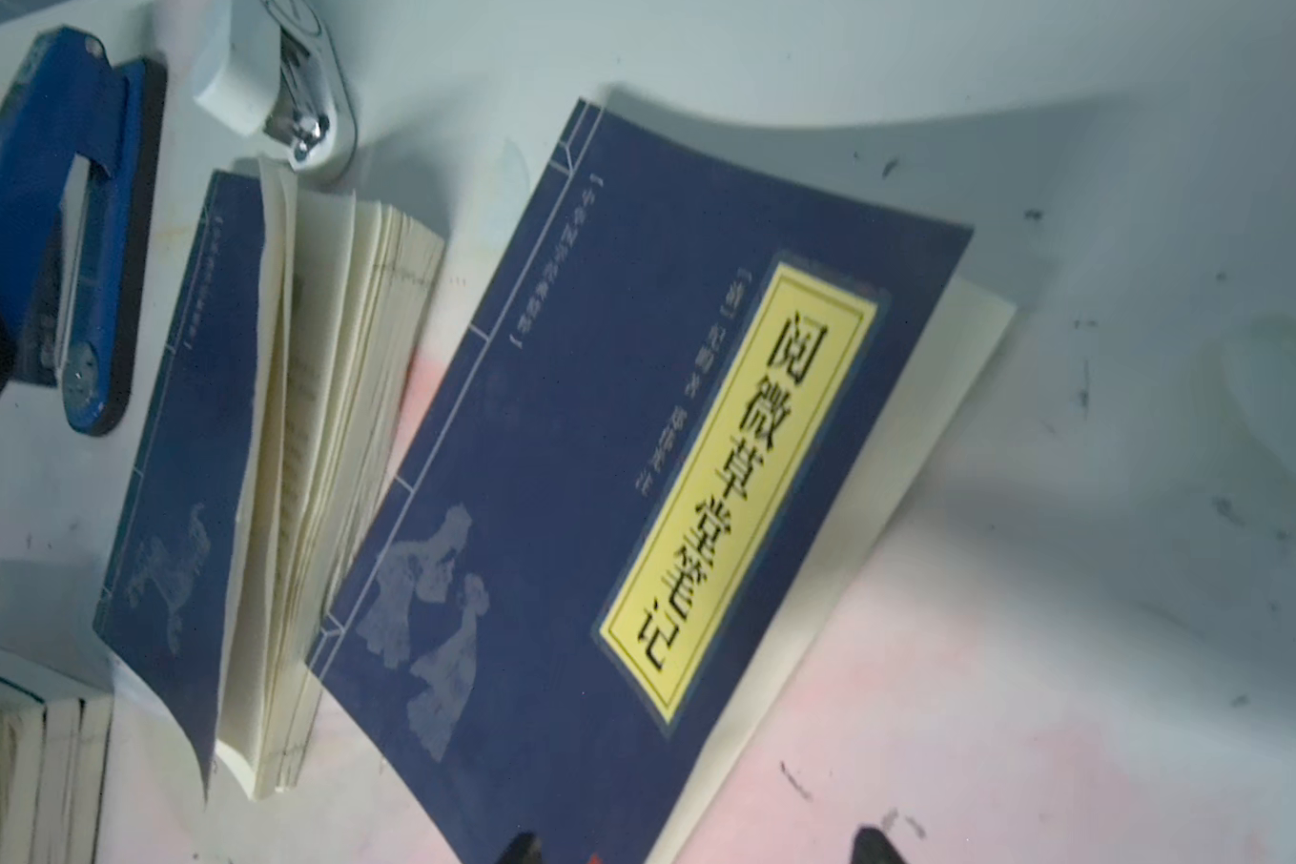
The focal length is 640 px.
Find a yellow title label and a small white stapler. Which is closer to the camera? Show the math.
Yellow title label: at (808, 329), depth ≈ 14.1 cm
Small white stapler: at (267, 82), depth ≈ 20.8 cm
Compare the depths: 14.1 < 20.8
Closer: yellow title label
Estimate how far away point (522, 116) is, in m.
0.20
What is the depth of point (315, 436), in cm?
19.9
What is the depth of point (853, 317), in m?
0.14
